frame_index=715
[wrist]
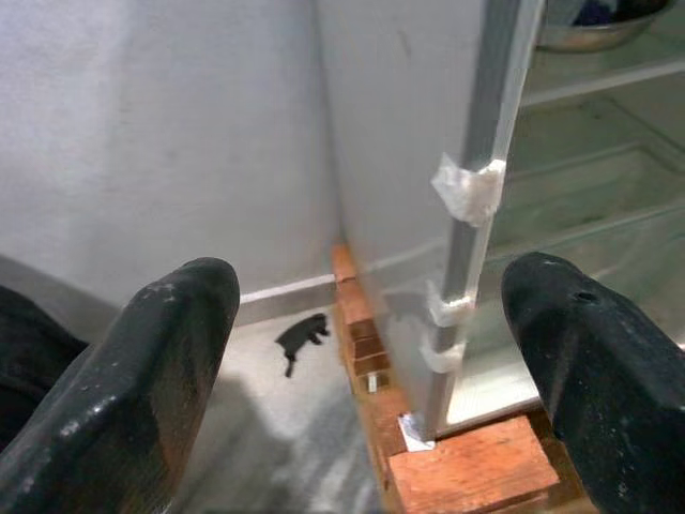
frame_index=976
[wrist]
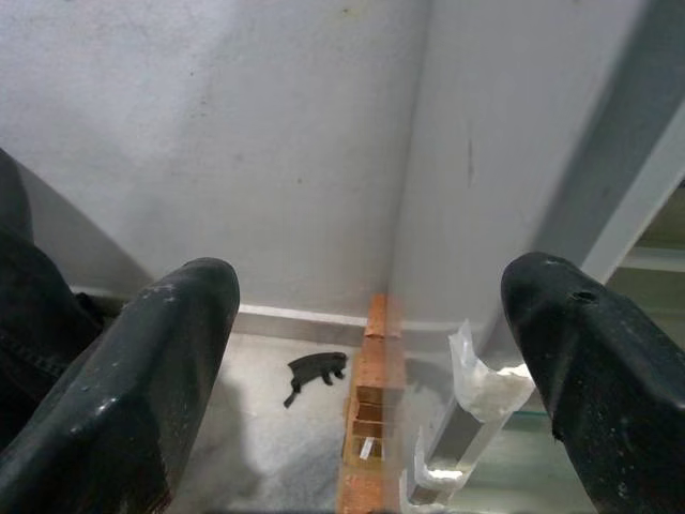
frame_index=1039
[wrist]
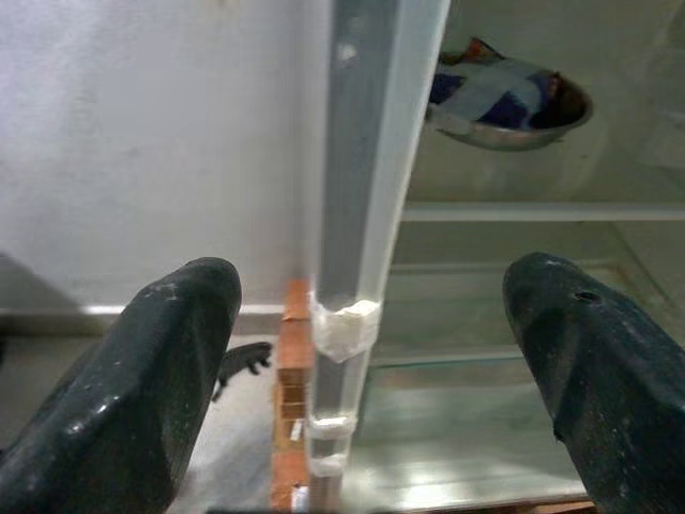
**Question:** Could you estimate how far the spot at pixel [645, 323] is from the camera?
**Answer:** 6.8 centimeters

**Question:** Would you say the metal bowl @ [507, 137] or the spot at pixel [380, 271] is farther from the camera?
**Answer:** the metal bowl @ [507, 137]

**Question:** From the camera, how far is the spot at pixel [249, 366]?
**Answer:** 89.4 centimeters

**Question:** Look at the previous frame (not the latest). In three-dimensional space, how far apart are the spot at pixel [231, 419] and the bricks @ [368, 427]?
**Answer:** 26.8 centimeters

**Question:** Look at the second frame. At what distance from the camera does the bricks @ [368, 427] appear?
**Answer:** 77.3 centimeters

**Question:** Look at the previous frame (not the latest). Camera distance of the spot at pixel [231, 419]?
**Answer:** 83.1 centimeters

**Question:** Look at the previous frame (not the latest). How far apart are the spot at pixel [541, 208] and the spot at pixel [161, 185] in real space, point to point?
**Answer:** 69.9 centimeters

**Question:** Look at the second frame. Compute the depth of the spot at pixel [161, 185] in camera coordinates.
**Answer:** 71.5 centimeters

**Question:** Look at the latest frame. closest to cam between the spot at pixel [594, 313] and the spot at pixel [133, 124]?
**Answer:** the spot at pixel [594, 313]

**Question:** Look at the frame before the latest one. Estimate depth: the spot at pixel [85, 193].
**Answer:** 73.9 centimeters

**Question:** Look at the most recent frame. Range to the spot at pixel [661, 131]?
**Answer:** 48.7 centimeters

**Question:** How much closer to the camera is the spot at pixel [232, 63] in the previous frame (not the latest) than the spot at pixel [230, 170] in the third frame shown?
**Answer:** 11.2 centimeters

